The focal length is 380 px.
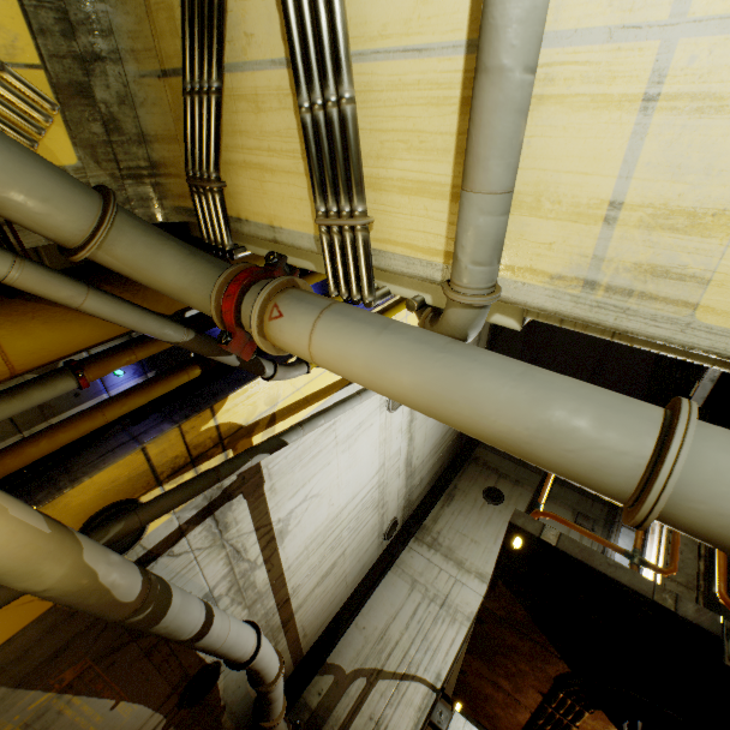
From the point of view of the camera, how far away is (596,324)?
1.99 m

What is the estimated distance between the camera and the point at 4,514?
2.71m

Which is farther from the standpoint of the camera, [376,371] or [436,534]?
[436,534]

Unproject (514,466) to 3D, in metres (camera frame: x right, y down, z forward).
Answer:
(6.48, 4.37, 16.55)

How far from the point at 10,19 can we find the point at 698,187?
4.35 m

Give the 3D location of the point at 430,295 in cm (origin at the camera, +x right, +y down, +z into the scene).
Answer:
(46, -48, 266)

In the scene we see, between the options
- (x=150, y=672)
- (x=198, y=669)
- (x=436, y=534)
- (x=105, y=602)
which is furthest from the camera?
(x=436, y=534)

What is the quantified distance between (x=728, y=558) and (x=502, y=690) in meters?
4.57

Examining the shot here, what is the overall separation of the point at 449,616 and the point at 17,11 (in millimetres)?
14505

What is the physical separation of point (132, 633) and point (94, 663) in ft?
1.58

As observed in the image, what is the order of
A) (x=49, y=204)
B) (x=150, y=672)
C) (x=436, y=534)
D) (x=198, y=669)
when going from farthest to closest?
(x=436, y=534) > (x=198, y=669) > (x=150, y=672) > (x=49, y=204)

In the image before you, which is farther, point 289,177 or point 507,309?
point 289,177

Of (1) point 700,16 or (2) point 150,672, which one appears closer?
(1) point 700,16

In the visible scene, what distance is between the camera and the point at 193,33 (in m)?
2.62

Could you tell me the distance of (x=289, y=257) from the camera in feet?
11.1

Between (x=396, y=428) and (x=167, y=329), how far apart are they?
7574 mm

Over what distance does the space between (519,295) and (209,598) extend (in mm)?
7179

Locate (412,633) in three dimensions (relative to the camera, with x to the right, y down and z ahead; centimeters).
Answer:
(142, 792, 1141)

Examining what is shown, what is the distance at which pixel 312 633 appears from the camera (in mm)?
10770

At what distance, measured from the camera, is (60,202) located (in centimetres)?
268

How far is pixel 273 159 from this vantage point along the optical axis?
9.33 ft

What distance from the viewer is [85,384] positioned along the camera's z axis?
3922mm

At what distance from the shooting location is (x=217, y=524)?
20.2ft
